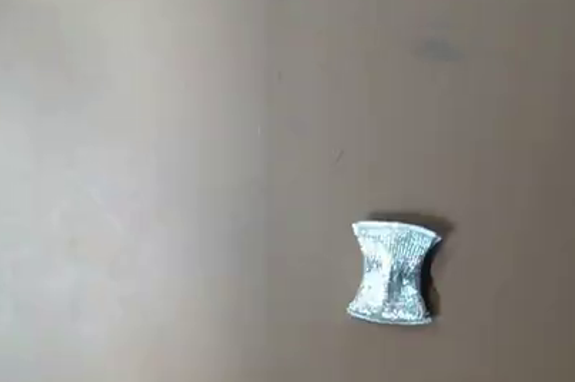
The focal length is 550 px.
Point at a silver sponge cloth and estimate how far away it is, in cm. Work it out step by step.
Position in the image: (394, 247)
Opposite edges: (389, 322), (397, 223)
Size in the image = sqrt((397 - 389)**2 + (322 - 223)**2) = 99 px
True size ~ 11.4 cm
Depth = focal length * true size / size in the image = 550 * 11.4 / 99 = 63.3 cm
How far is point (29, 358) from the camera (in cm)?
69.8
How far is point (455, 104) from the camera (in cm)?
57.7
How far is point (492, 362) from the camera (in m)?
0.637
